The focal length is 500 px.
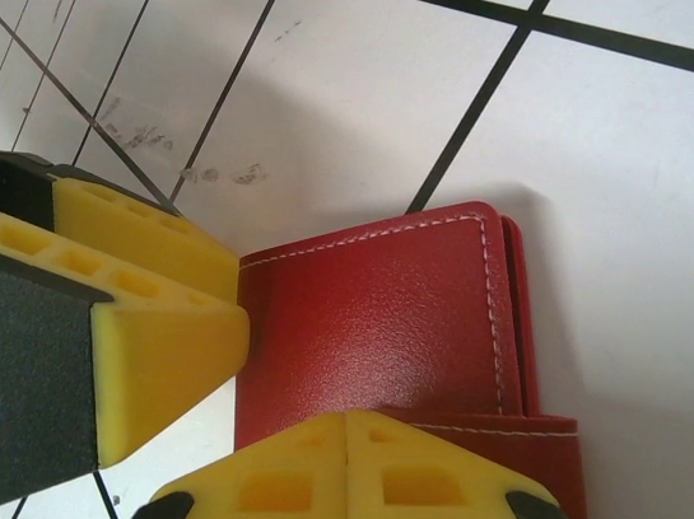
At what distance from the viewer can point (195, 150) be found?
190mm

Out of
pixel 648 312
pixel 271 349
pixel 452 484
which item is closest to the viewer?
pixel 452 484

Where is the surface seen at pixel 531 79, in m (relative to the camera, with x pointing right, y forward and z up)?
(0.041, 0.112, 0.040)

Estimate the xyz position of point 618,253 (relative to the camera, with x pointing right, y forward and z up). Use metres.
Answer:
(0.051, 0.095, 0.001)

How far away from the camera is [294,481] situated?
7.1cm

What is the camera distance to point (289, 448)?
7.6 cm

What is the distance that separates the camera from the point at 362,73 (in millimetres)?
144

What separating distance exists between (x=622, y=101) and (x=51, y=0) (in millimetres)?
378

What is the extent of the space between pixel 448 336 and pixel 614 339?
3.0cm

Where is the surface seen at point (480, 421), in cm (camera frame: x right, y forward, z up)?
(2.4, 9.1, -2.9)

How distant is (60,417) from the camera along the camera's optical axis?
0.302ft

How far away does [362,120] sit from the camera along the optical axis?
141 millimetres

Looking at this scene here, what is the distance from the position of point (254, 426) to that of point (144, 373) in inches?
1.53

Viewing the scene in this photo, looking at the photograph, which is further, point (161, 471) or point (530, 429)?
point (161, 471)

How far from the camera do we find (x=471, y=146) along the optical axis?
4.66 inches

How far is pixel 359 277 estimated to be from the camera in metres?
0.113

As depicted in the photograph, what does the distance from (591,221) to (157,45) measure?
0.207 meters

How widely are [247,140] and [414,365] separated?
0.342ft

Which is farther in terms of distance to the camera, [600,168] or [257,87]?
[257,87]

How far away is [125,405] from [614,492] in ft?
0.297

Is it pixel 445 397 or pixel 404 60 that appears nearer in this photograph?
pixel 445 397

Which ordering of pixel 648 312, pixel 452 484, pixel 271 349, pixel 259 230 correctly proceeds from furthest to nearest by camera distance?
pixel 259 230, pixel 271 349, pixel 648 312, pixel 452 484

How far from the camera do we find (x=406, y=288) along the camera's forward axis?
0.348 ft
